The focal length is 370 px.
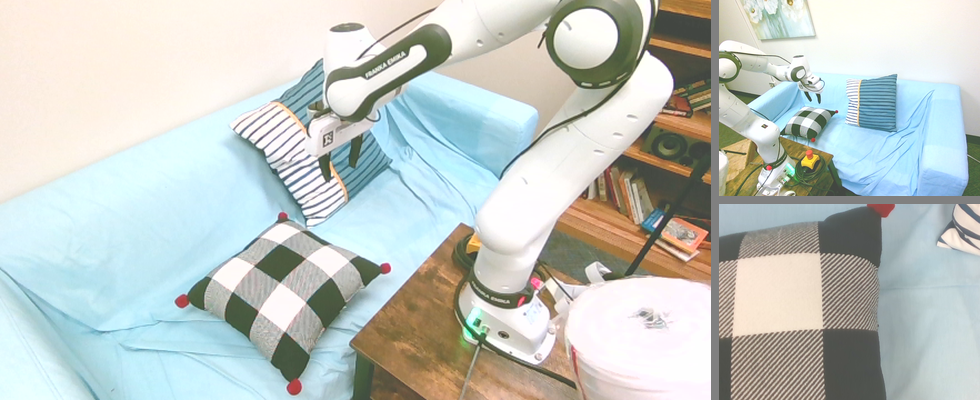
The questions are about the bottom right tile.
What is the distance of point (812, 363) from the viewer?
20.7cm

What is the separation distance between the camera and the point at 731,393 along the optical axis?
206 mm

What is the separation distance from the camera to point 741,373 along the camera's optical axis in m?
0.206

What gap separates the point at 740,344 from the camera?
209 mm

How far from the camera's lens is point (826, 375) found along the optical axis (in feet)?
0.681

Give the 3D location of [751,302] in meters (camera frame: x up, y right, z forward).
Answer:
(0.000, -0.057, 0.216)

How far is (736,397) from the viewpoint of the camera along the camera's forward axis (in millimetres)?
205

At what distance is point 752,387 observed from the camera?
205mm

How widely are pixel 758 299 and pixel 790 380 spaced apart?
0.050 m

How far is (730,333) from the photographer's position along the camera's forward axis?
211 millimetres

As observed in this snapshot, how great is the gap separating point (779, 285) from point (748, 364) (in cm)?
4.9

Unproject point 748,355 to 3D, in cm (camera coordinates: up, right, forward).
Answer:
(-3.0, -5.7, 20.8)

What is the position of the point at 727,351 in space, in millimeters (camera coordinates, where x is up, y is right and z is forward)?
(-28, -69, 209)

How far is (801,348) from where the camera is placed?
20.9 centimetres
